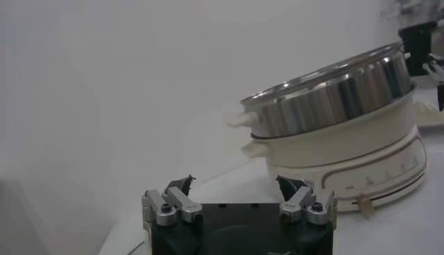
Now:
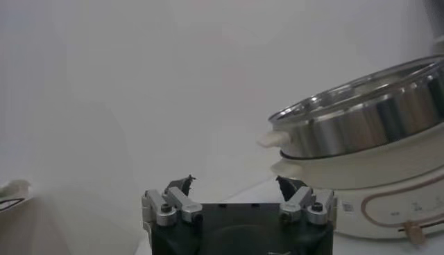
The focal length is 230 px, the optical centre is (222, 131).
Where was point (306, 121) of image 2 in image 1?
[275, 100]
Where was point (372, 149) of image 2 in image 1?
[333, 126]
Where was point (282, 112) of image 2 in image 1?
[255, 96]
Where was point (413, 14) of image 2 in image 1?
[386, 10]
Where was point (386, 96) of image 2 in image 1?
[347, 76]
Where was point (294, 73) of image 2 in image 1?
[272, 60]
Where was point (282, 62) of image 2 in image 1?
[260, 49]
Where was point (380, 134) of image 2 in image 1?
[340, 112]
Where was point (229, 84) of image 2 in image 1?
[206, 69]
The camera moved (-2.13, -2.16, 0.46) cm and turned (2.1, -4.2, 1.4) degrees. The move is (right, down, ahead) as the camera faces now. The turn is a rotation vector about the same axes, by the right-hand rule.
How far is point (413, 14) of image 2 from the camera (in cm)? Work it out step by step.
In image 1: (386, 10)
Lens distortion: small
Without the rotation = (386, 10) rotated by (-2.1, 4.2, -1.4) degrees = (406, 10)
Shift in x = 406 - 413 = -7 px, too small to triangulate
Depth by eye ≈ 87.4 cm
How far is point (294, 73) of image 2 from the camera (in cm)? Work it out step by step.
In image 1: (272, 60)
Lens distortion: small
Without the rotation = (272, 60) rotated by (-2.1, 4.2, -1.4) degrees = (288, 67)
Shift in x = 288 - 294 = -6 px, too small to triangulate
Depth by eye ≈ 76.0 cm
